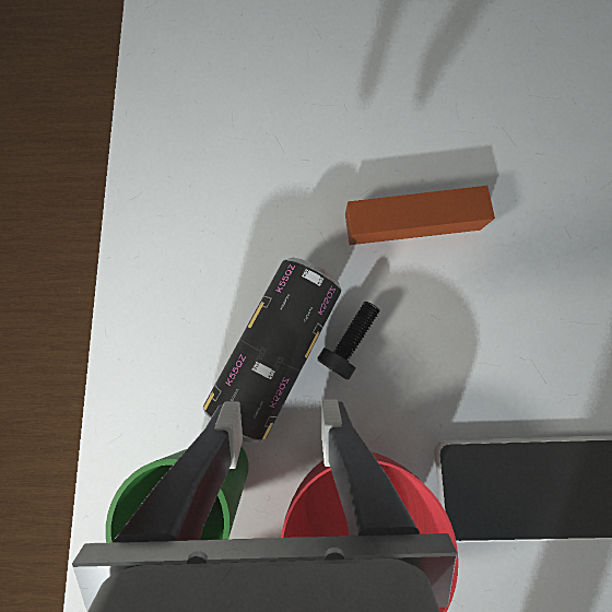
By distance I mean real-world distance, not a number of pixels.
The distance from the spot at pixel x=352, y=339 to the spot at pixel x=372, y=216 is 10.3 cm.
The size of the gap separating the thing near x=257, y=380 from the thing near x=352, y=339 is 0.8 cm.
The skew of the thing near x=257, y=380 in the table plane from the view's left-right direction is 63°.
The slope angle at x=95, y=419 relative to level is 0°.
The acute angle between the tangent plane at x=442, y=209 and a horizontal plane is 0°.
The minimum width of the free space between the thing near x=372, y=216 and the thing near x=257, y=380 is 4.3 cm.
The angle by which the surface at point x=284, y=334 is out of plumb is 78°.
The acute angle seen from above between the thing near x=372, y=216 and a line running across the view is 6°.
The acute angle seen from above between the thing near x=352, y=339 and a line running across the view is 57°.
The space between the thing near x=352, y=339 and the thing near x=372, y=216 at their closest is 5.5 cm.
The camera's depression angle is 80°.
